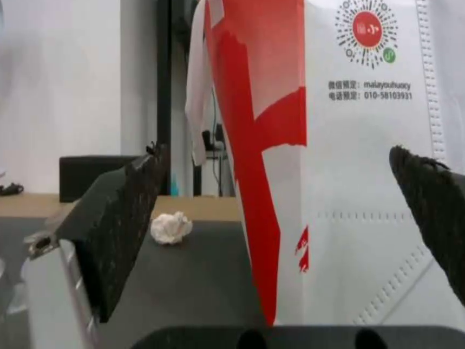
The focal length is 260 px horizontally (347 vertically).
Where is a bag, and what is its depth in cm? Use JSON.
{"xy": [320, 62], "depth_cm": 18.7}
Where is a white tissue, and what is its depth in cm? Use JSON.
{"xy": [168, 228], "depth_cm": 42.9}
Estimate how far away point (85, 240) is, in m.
0.071
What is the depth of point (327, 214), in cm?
17.8
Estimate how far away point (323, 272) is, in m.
0.177
